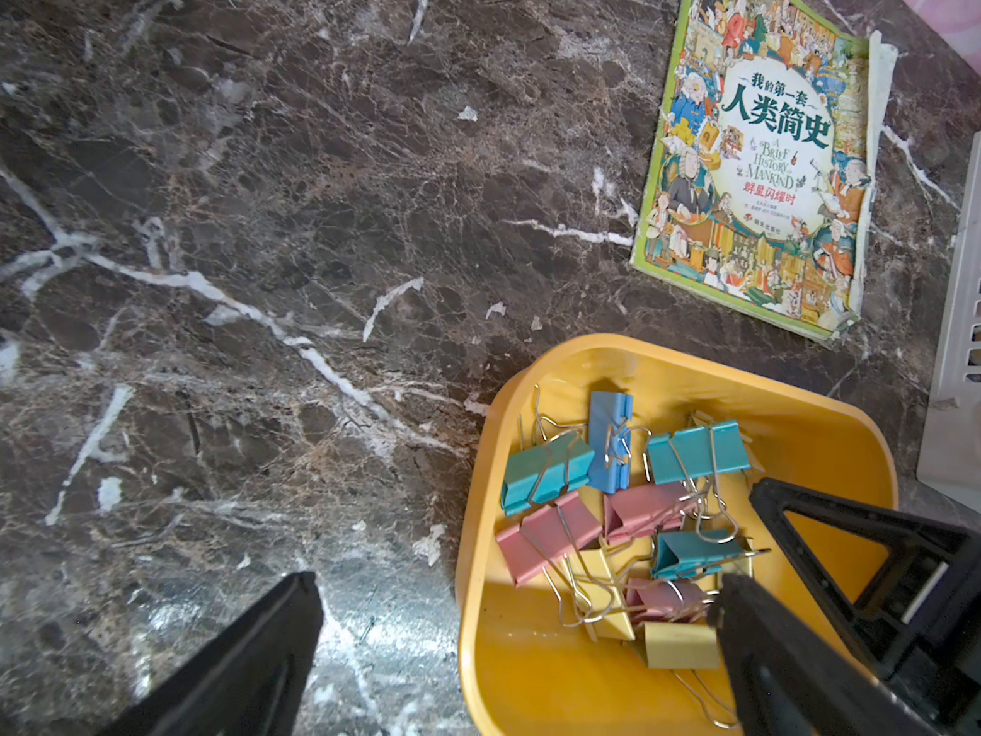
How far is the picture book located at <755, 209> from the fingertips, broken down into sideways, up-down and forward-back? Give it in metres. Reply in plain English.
Approximately 0.165 m to the right, 0.041 m up and 0.241 m forward.
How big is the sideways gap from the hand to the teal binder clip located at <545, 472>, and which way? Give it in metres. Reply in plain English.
Close to 0.015 m to the right.
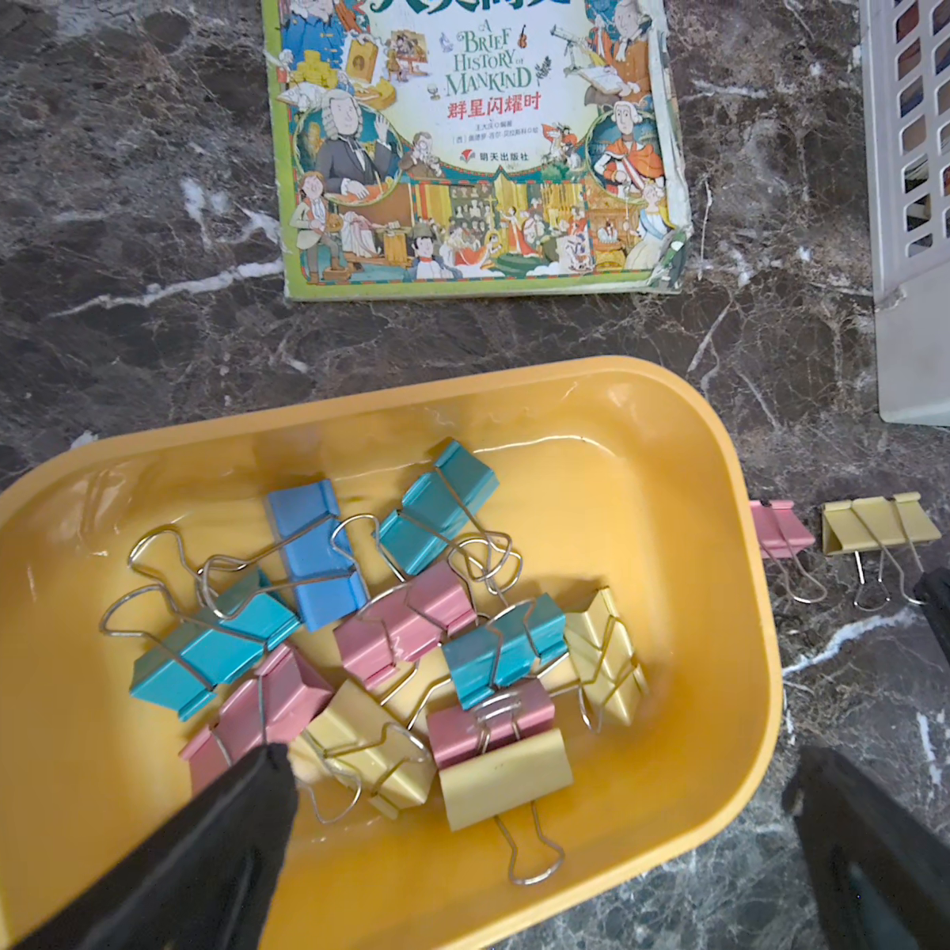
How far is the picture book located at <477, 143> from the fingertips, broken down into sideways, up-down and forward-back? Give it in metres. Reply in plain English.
Approximately 0.029 m to the left, 0.104 m up and 0.218 m forward.
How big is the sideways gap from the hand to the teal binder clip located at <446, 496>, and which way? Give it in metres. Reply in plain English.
Close to 0.039 m to the left.
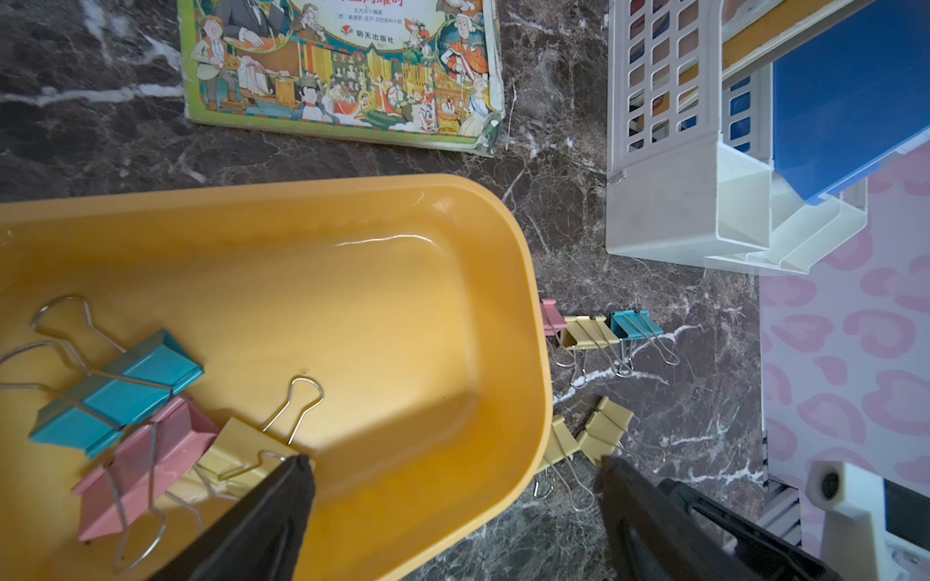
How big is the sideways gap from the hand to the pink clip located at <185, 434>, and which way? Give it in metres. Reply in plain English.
Close to 0.117 m to the left.
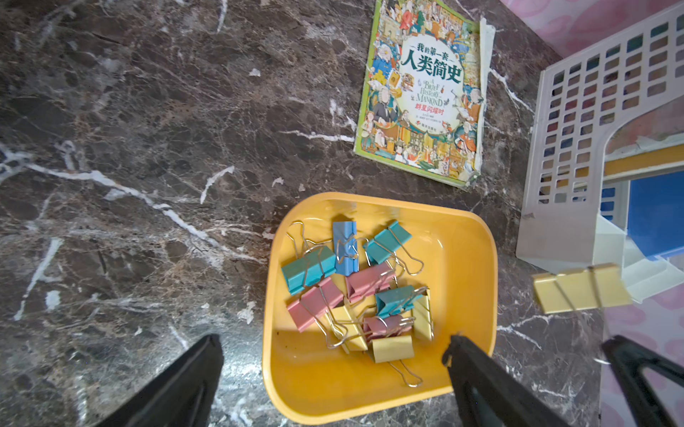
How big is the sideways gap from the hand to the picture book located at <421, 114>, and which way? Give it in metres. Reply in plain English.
Close to 0.112 m to the right.
